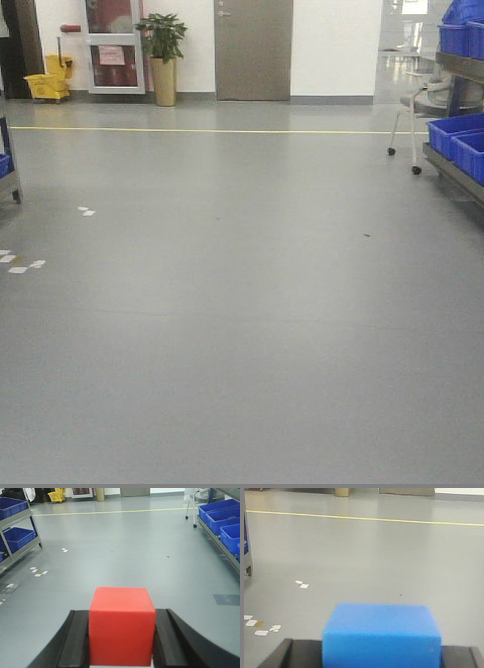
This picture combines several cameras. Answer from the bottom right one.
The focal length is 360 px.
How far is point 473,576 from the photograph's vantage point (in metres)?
2.70

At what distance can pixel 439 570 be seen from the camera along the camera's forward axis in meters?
2.79

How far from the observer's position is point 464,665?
0.10m

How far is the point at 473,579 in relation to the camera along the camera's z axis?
2.65m

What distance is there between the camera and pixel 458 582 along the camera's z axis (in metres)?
2.61

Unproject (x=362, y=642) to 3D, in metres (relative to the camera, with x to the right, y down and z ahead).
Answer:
(0.000, 0.018, 0.101)

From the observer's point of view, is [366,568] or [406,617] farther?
[366,568]

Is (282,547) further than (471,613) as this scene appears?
Yes

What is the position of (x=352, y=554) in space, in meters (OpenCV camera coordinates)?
(-0.094, -0.196, 3.061)

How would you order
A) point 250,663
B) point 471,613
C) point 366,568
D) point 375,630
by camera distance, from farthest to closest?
point 366,568, point 471,613, point 250,663, point 375,630

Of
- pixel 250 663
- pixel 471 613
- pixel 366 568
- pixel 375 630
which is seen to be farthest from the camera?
pixel 366 568

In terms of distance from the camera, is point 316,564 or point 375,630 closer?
point 375,630

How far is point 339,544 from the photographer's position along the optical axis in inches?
129.84

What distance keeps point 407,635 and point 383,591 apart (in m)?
2.34

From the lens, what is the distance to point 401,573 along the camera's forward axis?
2730 millimetres

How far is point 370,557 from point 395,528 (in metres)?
0.89

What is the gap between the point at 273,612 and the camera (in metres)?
2.15

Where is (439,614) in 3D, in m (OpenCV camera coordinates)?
(0.449, 0.218, 2.168)

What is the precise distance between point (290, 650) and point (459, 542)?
348.9cm

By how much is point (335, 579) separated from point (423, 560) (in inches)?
31.95

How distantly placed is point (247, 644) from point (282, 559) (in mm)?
1207

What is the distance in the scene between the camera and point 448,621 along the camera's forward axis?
209.3 cm

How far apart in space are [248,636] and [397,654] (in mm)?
1922
